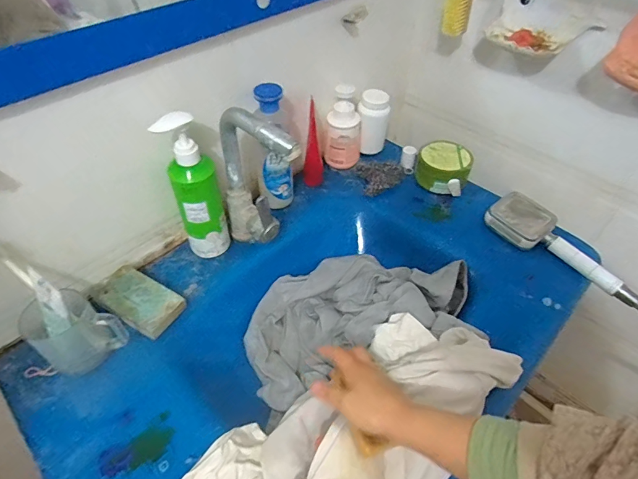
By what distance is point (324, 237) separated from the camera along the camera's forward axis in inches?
29.38

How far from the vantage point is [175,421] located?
497 millimetres

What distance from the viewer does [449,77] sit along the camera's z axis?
79.9 cm

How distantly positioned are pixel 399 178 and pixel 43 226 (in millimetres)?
566

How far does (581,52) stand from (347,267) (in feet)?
1.658

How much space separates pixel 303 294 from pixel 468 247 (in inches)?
11.52

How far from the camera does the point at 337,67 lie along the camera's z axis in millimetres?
711

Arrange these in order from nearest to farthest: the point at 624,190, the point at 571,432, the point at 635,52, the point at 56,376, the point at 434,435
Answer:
the point at 571,432 < the point at 434,435 < the point at 56,376 < the point at 635,52 < the point at 624,190

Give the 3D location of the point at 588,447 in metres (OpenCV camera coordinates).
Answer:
(0.201, 0.155, 0.298)

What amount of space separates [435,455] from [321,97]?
22.85 inches

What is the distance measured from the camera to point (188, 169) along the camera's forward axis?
543 millimetres

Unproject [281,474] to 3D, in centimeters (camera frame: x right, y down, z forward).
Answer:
(-4.1, 25.5, 43.5)

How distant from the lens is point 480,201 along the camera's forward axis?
0.738 meters

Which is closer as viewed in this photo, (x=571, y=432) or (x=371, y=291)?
(x=571, y=432)

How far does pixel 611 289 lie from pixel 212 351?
0.602 m

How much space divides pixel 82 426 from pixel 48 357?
94 millimetres

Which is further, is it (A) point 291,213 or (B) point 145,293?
(A) point 291,213

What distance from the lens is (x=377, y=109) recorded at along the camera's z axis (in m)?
0.769

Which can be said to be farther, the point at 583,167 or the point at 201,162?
the point at 583,167

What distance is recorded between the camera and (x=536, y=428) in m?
0.355

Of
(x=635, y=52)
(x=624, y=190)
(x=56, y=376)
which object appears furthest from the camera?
(x=624, y=190)

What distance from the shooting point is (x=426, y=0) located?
29.13 inches

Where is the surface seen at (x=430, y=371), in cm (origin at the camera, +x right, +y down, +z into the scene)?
(13.5, 16.0, 48.6)
